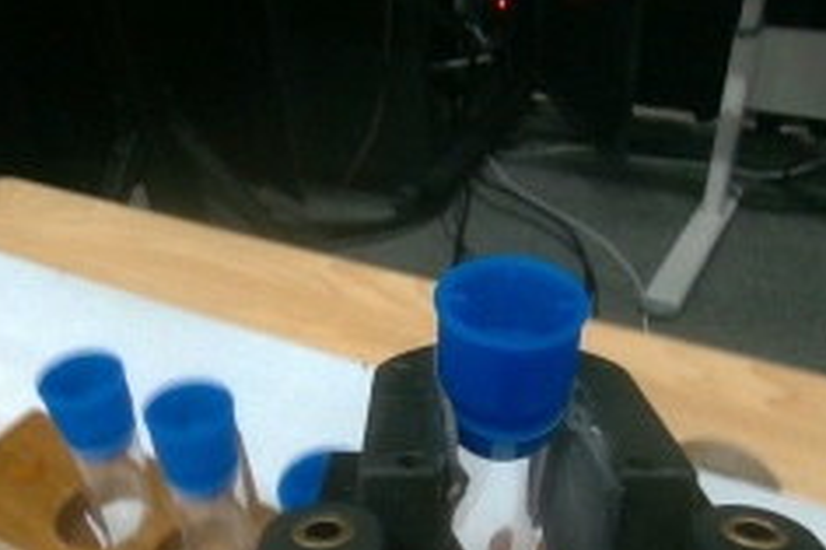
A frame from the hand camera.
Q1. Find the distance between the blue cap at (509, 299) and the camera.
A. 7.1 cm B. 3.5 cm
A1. A

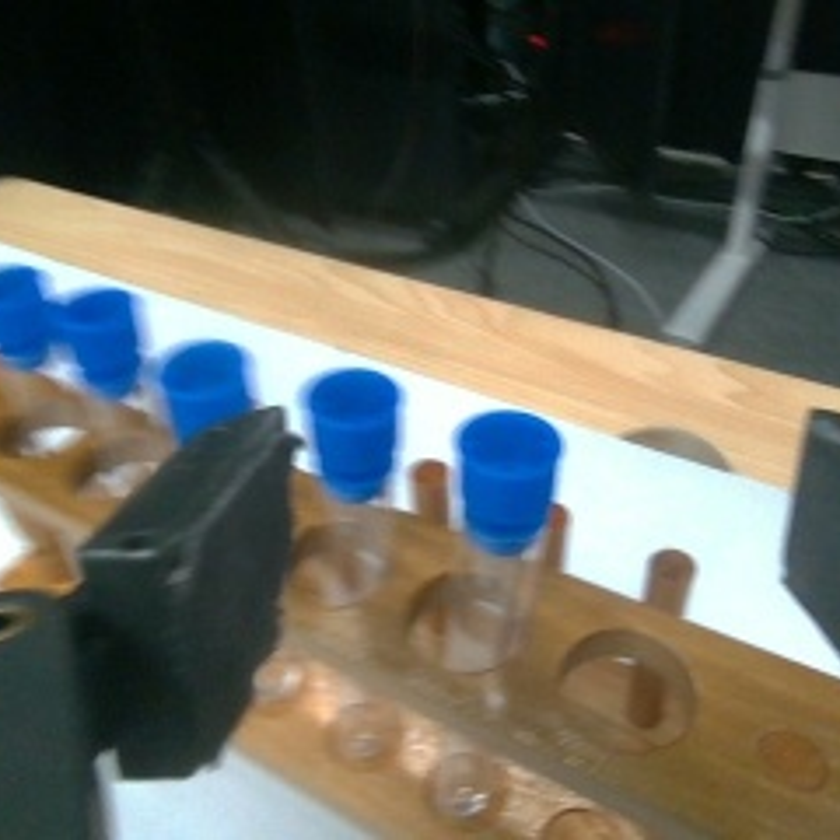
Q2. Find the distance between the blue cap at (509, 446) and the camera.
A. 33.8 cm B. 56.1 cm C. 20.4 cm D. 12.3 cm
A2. D

